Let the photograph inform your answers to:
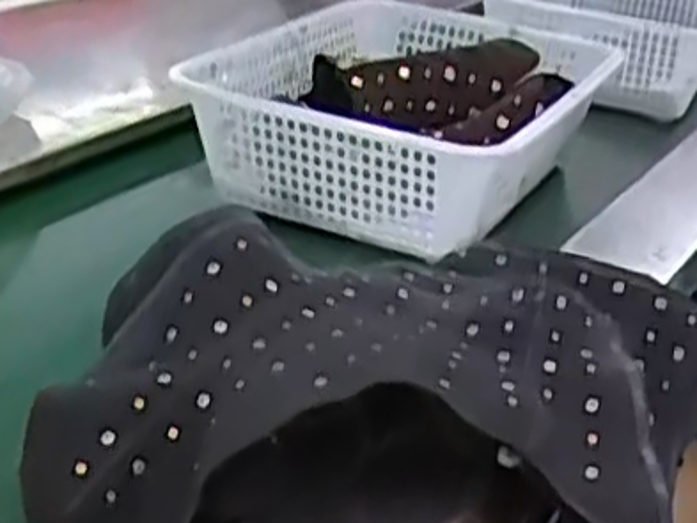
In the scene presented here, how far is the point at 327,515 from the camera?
595mm

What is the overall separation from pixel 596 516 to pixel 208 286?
0.811 feet

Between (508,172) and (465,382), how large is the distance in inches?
12.68

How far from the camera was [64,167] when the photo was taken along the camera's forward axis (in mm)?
924

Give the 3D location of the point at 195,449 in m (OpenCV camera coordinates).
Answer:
(-0.077, 0.094, 0.559)

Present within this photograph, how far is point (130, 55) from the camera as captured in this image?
1492 millimetres

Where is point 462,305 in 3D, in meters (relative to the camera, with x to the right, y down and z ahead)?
(0.068, 0.027, 0.666)

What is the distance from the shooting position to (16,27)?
1552 millimetres

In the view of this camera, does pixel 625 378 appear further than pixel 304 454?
Yes

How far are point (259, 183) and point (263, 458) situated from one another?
0.36 m

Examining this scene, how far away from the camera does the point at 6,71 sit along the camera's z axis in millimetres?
1014

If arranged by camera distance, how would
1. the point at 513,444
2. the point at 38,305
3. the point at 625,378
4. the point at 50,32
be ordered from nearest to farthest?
the point at 513,444 → the point at 625,378 → the point at 38,305 → the point at 50,32

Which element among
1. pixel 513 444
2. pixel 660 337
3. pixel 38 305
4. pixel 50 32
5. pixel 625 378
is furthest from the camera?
pixel 50 32

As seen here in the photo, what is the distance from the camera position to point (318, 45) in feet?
3.38

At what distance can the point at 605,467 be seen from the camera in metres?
0.58

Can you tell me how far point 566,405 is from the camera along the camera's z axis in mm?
603

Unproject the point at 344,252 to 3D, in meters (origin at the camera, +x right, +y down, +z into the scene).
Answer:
(-0.003, -0.007, 0.896)

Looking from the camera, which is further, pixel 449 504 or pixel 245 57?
pixel 245 57

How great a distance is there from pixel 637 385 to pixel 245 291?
0.740 ft

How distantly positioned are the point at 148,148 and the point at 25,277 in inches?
5.95

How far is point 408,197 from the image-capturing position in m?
0.83

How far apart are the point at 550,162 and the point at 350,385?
0.56 meters

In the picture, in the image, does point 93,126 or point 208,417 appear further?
point 93,126
